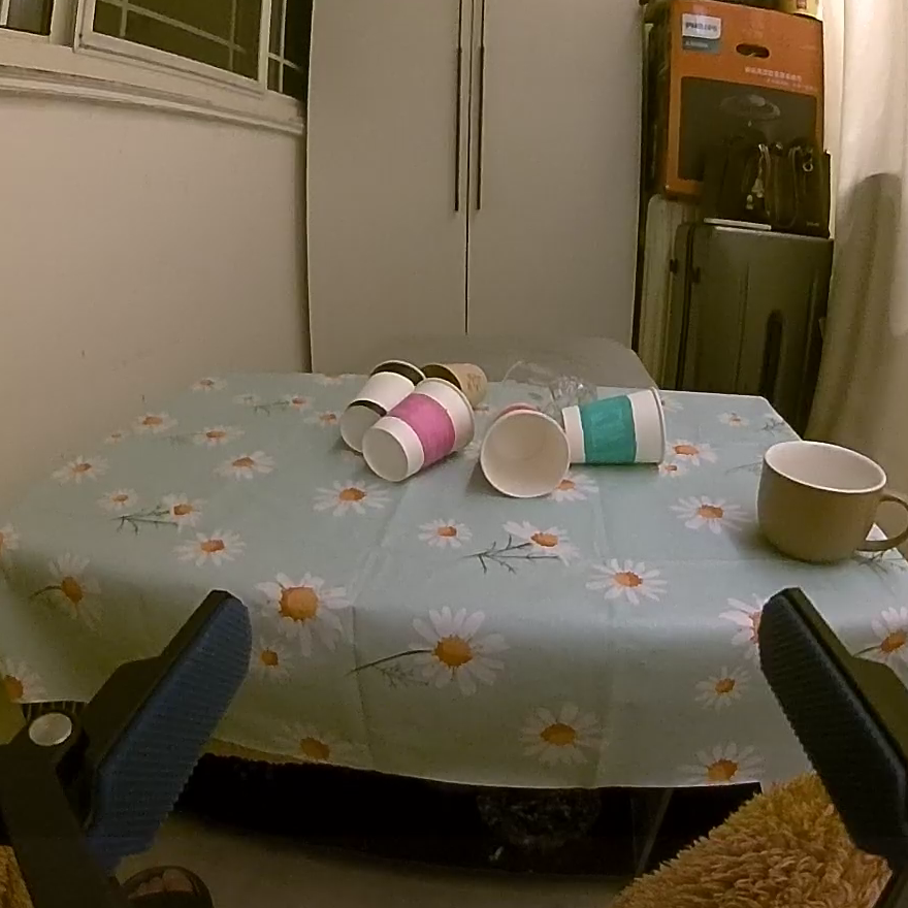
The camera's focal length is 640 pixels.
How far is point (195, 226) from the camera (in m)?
1.278
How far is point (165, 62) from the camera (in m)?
1.031
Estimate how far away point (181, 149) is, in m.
1.167
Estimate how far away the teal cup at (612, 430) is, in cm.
59.4
